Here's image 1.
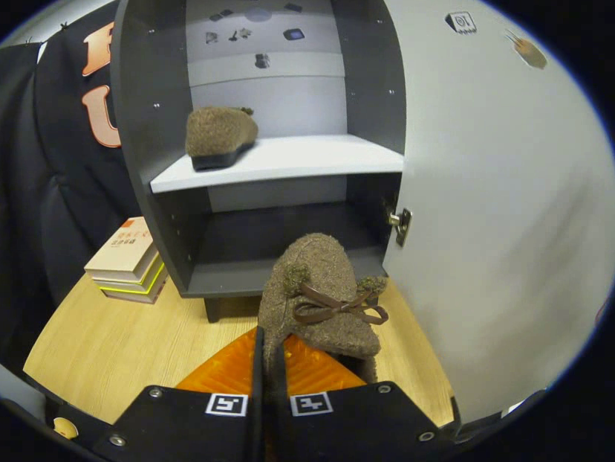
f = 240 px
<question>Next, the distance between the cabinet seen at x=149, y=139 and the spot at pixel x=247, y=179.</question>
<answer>146 mm</answer>
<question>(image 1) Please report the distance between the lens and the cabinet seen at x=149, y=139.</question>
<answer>236 mm</answer>
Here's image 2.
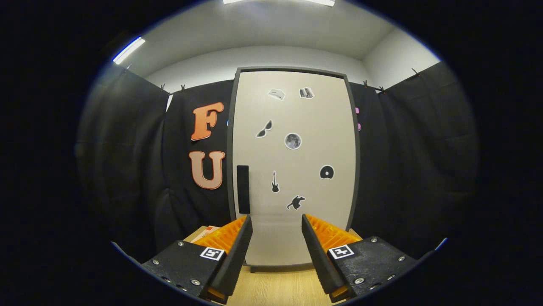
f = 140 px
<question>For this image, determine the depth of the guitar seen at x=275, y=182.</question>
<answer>385 mm</answer>
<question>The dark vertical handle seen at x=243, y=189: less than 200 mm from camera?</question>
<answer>nope</answer>
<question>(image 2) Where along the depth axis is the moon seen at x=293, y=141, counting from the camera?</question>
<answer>384 mm</answer>
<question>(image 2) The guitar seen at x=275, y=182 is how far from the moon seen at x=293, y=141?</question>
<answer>139 mm</answer>
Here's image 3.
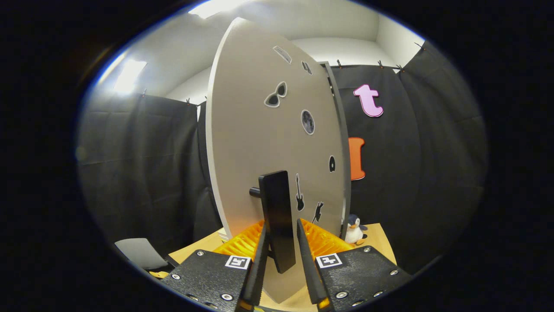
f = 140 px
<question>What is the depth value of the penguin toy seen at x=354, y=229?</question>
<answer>622 mm</answer>
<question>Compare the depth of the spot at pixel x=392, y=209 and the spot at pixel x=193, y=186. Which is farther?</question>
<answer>the spot at pixel x=193, y=186</answer>
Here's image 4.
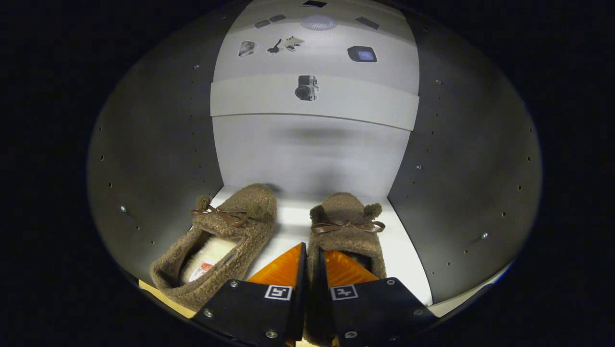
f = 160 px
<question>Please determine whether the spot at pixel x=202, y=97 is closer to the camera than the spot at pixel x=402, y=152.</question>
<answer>yep</answer>
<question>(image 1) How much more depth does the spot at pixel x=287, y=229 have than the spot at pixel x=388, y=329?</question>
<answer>89 mm</answer>
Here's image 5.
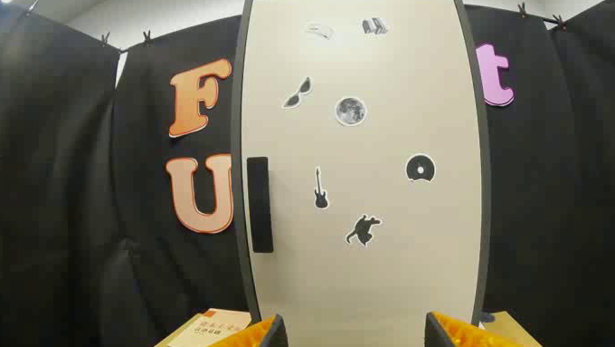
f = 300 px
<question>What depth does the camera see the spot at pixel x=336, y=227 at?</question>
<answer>379 mm</answer>
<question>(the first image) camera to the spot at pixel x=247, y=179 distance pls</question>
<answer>264 mm</answer>
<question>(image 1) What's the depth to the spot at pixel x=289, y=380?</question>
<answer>80 mm</answer>
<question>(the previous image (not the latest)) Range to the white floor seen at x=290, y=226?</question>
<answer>215 mm</answer>
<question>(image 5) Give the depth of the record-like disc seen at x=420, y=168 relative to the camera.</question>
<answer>372 mm</answer>
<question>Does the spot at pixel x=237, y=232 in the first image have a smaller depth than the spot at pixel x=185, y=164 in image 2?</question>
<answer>yep</answer>
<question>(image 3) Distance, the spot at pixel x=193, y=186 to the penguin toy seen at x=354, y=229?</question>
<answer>1215 mm</answer>
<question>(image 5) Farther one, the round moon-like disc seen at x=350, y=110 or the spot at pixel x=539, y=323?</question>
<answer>the spot at pixel x=539, y=323</answer>
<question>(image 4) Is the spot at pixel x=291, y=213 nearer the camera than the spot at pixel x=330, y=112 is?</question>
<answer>nope</answer>
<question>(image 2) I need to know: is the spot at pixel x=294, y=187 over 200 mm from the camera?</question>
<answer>yep</answer>
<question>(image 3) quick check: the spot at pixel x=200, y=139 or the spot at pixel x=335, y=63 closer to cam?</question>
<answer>the spot at pixel x=335, y=63</answer>
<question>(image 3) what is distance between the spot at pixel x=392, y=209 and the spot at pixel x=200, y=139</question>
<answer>1646 mm</answer>
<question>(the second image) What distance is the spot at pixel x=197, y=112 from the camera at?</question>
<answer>935 mm</answer>
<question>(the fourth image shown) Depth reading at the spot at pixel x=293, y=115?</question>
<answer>210 mm</answer>
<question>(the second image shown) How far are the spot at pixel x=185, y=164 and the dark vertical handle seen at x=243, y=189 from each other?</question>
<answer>840 mm</answer>
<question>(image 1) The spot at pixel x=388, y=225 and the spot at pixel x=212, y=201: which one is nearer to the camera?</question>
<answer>the spot at pixel x=388, y=225</answer>
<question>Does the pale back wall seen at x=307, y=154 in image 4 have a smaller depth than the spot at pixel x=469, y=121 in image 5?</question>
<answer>yep</answer>
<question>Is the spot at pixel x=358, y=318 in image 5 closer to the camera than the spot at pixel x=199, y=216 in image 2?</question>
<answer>yep</answer>
